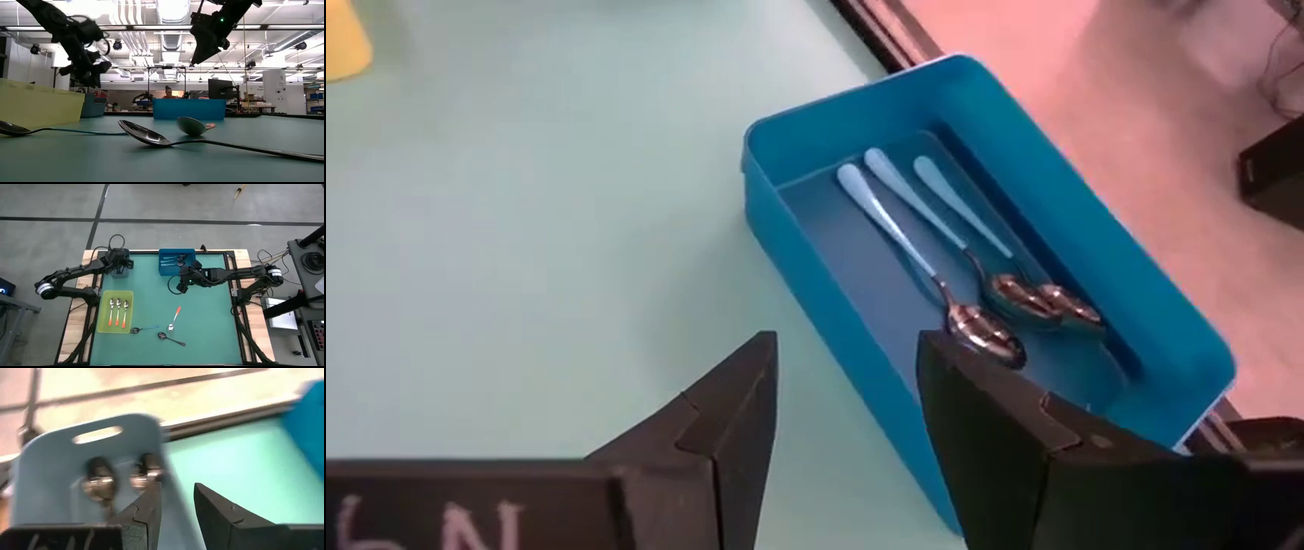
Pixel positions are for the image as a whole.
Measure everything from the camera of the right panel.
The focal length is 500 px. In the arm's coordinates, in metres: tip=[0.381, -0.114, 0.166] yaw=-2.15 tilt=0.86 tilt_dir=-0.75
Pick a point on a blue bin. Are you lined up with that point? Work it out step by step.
Blue bin: at (1139, 272)
Going straight down, the gripper lands at: (766, 455)
Offset right in the picture ≈ 0.217 m
Offset up in the picture ≈ 0.105 m
Picture right, in the arm's axes = (cos(yaw), sin(yaw)) = (cos(-2.15), sin(-2.15)) = (-0.547, -0.837)
Picture up, in the arm's axes = (-sin(yaw), cos(yaw)) = (0.837, -0.547)
Move = offset right × picture right + offset up × picture up = 0.217 × (-0.547, -0.837) + 0.105 × (0.837, -0.547) = (-0.031, -0.239) m
Goal = tip + move = (0.381, -0.114) + (-0.031, -0.239) = (0.350, -0.353) m
Distance to move = √((-0.031)² + (-0.239)²) = 0.241 m
Lined up (within 0.02 m)? 0.241 ≥ 0.02, so no
